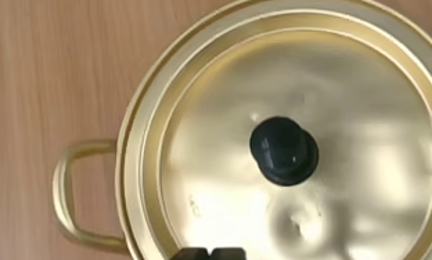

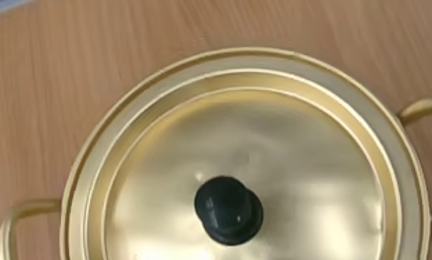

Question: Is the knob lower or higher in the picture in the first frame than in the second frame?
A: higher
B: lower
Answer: A

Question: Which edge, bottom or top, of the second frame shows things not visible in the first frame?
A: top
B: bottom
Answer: A

